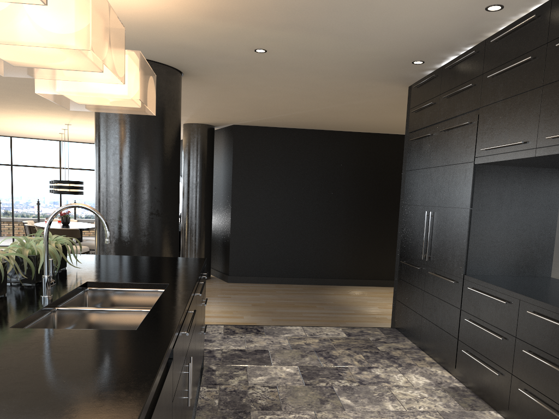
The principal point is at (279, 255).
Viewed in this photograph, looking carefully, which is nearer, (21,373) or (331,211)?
(21,373)

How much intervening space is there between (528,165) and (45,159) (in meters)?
11.9

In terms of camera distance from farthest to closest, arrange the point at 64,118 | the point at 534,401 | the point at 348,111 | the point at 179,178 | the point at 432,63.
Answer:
the point at 64,118 > the point at 348,111 > the point at 179,178 > the point at 432,63 > the point at 534,401

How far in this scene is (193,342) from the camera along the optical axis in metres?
2.55

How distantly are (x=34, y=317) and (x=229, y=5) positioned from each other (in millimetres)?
2258

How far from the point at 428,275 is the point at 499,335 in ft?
3.92

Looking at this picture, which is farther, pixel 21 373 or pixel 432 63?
pixel 432 63

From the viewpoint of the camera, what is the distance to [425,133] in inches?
175

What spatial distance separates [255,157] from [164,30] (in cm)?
476

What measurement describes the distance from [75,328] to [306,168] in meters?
6.71

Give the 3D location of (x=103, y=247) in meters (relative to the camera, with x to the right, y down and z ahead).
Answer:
(-1.63, -0.08, 4.48)

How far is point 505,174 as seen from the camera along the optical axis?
354cm

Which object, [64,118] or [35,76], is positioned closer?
[35,76]

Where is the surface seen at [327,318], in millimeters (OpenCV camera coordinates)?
(625, 820, 6303)

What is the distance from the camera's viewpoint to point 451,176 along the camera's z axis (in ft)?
12.7

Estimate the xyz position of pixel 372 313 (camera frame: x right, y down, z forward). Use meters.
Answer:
(1.29, 0.80, 6.69)

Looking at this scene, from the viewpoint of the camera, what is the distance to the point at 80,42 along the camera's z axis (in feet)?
5.63

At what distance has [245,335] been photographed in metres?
4.59

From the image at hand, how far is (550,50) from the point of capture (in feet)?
8.85

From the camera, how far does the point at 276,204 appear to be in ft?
27.7

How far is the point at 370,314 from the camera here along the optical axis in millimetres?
6619

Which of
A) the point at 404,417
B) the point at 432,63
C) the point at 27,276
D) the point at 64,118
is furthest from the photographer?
the point at 64,118

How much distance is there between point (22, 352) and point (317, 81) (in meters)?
4.21
